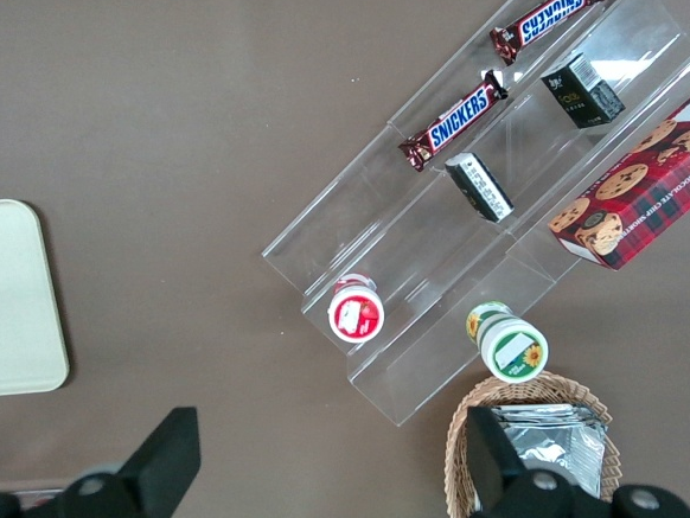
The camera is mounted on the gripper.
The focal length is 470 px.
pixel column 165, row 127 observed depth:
58.2 centimetres
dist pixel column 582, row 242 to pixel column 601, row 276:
27.9 centimetres
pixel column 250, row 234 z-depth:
60.6 centimetres
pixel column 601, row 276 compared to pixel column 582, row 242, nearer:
pixel column 582, row 242
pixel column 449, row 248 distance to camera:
60.1 centimetres
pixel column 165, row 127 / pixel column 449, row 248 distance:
38.3 centimetres
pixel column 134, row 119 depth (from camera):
58.0 centimetres
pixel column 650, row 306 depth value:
61.3 centimetres
